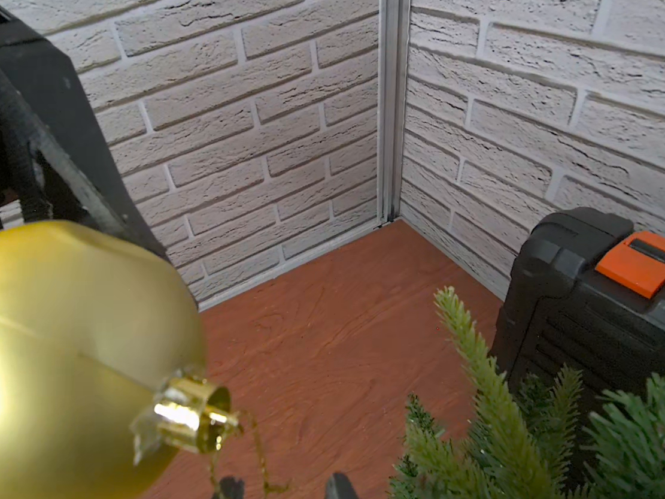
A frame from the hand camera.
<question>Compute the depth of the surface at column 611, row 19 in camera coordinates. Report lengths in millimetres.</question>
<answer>approximately 473 mm</answer>
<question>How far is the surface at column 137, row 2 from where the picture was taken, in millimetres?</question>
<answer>approximately 488 mm</answer>
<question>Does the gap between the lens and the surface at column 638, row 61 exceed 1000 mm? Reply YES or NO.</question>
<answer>NO</answer>
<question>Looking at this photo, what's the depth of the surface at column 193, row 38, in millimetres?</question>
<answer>approximately 542 mm</answer>
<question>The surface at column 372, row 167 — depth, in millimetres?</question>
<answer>approximately 847 mm</answer>
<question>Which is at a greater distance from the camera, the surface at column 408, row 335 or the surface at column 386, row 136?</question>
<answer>the surface at column 386, row 136</answer>
